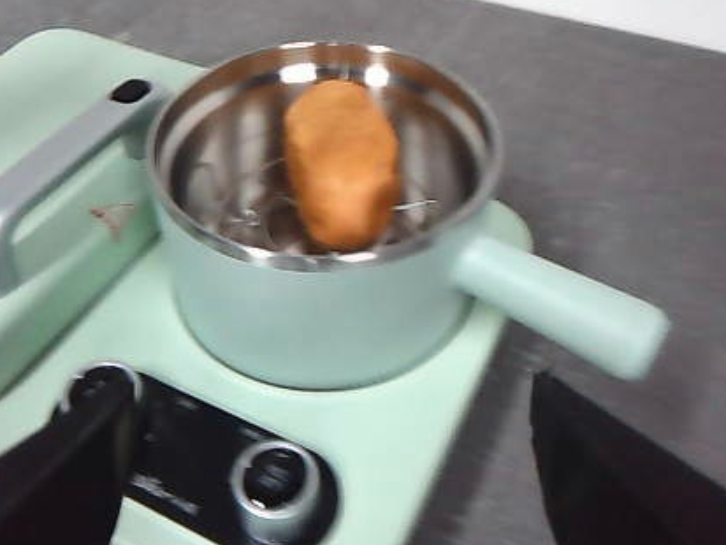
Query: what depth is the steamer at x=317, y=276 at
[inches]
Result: About 11.9 in from the camera.
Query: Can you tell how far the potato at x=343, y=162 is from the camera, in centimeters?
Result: Around 34.4 cm.
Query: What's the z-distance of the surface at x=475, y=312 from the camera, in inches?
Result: 15.4 in, roughly.
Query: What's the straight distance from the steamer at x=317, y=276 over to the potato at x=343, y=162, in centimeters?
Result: Best guess: 6.6 cm.
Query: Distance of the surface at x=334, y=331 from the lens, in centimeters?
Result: Estimated at 32.8 cm.
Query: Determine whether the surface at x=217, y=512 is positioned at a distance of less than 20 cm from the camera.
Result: No
